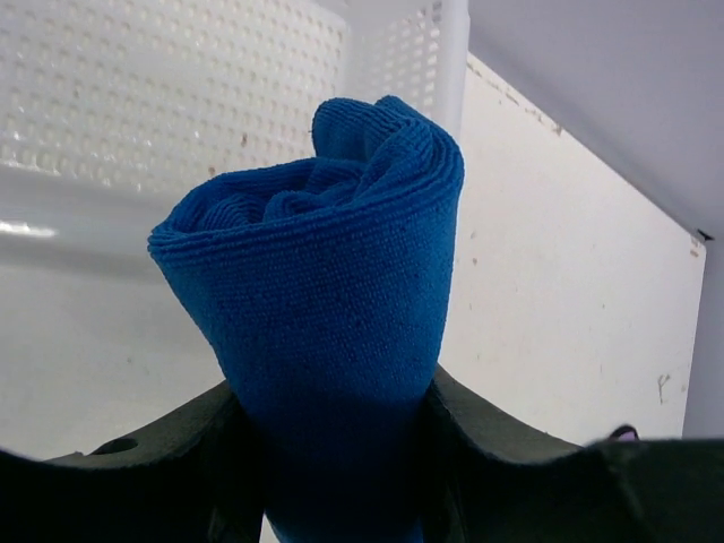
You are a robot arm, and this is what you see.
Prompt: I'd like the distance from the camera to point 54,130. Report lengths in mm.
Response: Around 263 millimetres.

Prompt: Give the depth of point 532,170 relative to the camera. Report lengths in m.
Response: Around 0.505 metres.

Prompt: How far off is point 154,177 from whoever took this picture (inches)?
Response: Around 11.5 inches.

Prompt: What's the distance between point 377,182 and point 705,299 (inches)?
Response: Around 35.6 inches.

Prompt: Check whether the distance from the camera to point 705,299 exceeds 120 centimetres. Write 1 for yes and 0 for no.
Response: 0

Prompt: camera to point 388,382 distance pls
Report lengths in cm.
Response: Around 8.9 centimetres.

